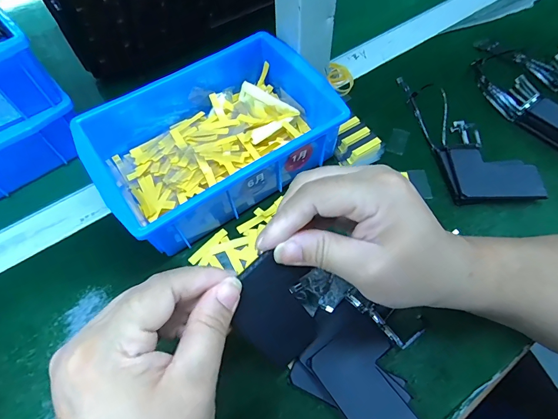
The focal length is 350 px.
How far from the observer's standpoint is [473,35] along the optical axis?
438 millimetres

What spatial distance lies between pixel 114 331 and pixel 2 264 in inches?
9.14

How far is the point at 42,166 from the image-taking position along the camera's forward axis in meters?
0.34

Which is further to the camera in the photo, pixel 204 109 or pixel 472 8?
pixel 472 8

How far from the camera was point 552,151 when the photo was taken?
0.34 m

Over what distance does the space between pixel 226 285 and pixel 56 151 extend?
261mm

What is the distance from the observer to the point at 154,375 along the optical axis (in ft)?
0.46

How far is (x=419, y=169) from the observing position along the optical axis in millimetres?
334

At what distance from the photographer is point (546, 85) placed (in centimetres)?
38.4

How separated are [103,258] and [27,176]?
0.386 feet

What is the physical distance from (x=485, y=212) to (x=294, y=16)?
24.0 cm

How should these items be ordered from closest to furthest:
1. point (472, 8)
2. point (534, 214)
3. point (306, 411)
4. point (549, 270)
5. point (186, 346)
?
point (186, 346), point (549, 270), point (306, 411), point (534, 214), point (472, 8)

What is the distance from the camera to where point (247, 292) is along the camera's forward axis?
0.19m

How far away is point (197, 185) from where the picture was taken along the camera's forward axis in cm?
30.3

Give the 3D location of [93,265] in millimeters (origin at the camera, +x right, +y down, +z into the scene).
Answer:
(-156, 47, 299)

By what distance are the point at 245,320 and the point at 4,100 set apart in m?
0.26

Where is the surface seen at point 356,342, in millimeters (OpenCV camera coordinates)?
(56, 95, 246)

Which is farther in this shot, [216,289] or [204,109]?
[204,109]

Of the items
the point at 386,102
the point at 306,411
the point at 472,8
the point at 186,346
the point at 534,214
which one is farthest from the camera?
the point at 472,8

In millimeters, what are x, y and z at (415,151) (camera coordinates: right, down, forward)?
(140, -59, 348)

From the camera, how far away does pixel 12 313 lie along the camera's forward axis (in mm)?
282

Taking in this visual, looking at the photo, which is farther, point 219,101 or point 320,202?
point 219,101

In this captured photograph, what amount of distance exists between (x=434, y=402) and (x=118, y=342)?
212 millimetres
